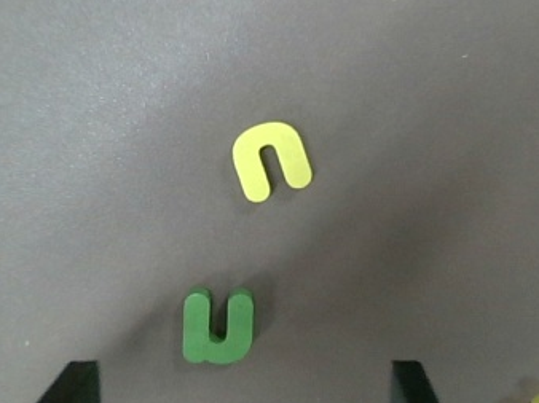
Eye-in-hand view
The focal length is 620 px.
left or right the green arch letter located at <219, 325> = left
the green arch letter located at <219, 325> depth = 21.4 centimetres
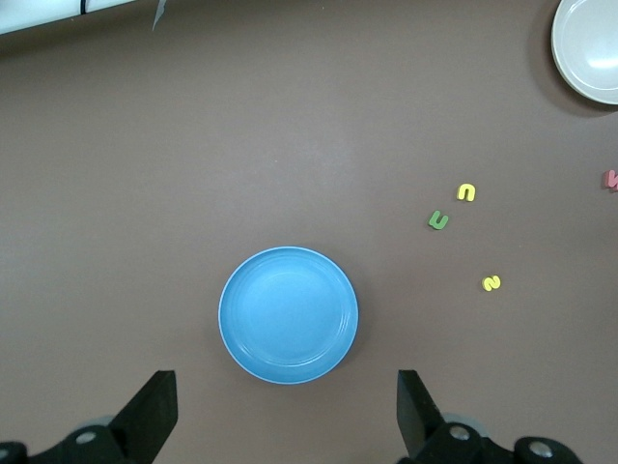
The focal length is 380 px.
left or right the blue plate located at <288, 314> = left
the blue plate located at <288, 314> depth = 55.1 centimetres
